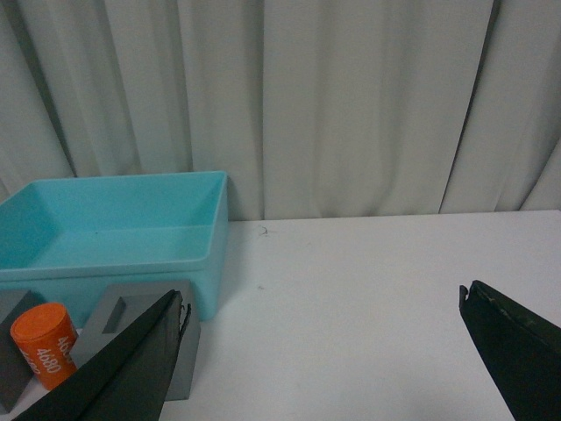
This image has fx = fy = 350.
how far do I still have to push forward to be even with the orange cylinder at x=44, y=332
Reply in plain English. Estimated 14.4 centimetres.
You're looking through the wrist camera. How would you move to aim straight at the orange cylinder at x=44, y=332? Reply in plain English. The offset is 22.6 centimetres left and 18.3 centimetres down.
